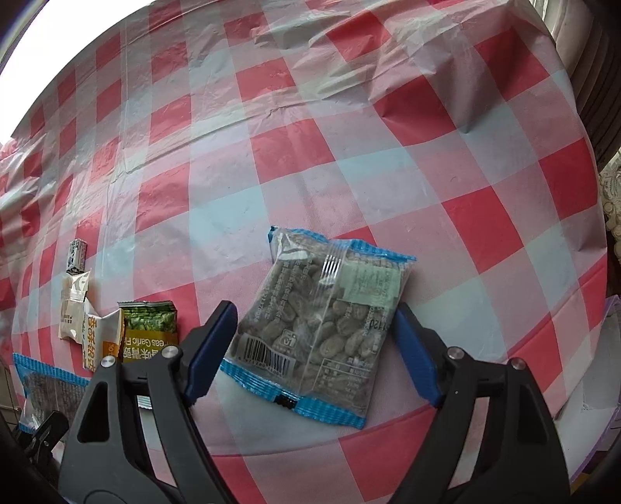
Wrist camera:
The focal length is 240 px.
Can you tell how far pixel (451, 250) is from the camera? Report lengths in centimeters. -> 13.1 centimeters
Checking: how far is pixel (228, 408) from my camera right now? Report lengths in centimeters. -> 10.4 centimeters
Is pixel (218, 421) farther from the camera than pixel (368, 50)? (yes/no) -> no
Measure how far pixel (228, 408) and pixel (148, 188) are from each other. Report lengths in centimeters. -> 18.4 centimeters
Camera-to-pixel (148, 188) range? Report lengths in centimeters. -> 17.2 centimeters
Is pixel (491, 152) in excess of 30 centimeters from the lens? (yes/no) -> no
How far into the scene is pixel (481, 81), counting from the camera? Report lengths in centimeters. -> 12.3 centimeters
